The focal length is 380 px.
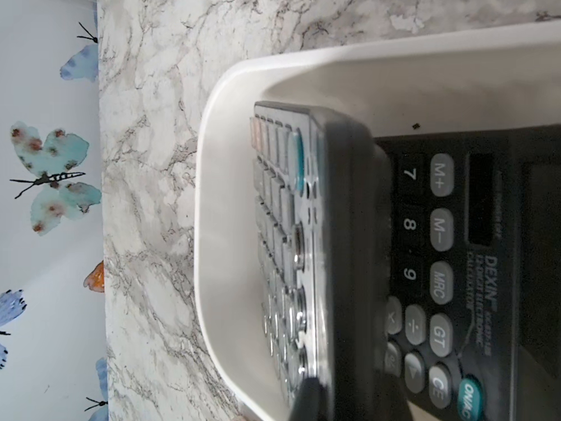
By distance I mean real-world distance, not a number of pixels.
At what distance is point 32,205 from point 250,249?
0.490 metres

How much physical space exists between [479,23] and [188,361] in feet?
1.233

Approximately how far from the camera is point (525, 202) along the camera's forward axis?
113 mm

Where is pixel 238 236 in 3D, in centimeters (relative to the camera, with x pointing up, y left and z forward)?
(-1.3, 2.2, 22.0)

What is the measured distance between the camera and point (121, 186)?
508 mm

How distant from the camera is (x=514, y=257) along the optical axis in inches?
4.71

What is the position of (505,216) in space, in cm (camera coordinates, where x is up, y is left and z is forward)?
(-0.2, -7.9, 12.1)

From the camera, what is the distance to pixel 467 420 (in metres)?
0.144

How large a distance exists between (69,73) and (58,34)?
48 millimetres

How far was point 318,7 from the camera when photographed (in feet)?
0.742

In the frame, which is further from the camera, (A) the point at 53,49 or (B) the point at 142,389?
(A) the point at 53,49

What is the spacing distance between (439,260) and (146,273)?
1.280ft

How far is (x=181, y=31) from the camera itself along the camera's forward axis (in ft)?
1.178

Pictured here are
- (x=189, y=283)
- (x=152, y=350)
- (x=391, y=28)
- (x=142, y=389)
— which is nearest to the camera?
(x=391, y=28)

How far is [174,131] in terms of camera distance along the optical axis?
1.261 feet

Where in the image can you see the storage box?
(439, 45)

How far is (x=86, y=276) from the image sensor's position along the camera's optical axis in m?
0.648
